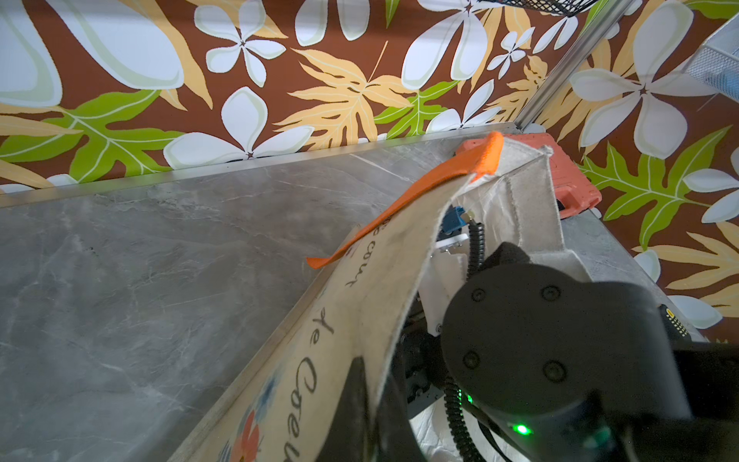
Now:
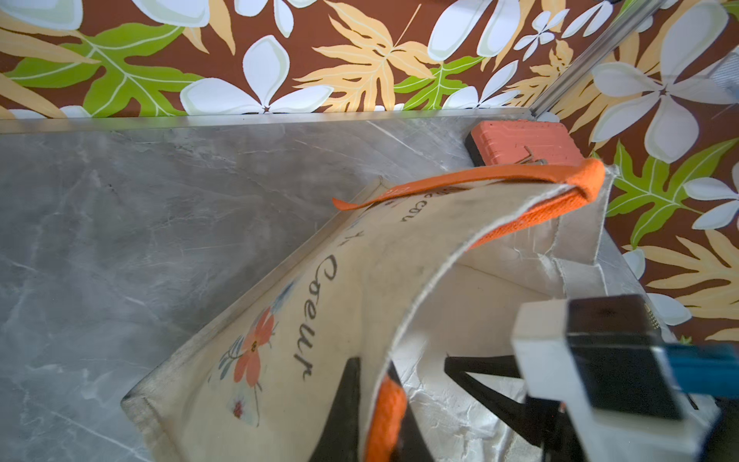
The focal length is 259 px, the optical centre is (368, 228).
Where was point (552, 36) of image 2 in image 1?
[523, 53]
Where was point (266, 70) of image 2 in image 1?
[245, 118]
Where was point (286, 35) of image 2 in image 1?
[261, 84]
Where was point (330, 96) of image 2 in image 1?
[312, 135]
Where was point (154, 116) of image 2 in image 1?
[140, 175]
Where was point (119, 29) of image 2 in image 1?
[98, 99]
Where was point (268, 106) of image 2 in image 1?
[251, 152]
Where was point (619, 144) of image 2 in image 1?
[609, 146]
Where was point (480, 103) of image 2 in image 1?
[464, 123]
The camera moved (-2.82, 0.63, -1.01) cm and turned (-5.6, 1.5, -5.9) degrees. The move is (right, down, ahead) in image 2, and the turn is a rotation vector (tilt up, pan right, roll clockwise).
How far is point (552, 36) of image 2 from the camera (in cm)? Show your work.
In image 1: (523, 53)
Lens distortion: small, but non-square pixels can throw off triangulation
Depth ≈ 53.0 cm
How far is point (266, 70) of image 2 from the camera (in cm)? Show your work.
In image 1: (245, 118)
Lens distortion: small, but non-square pixels can throw off triangulation
Depth ≈ 38.1 cm
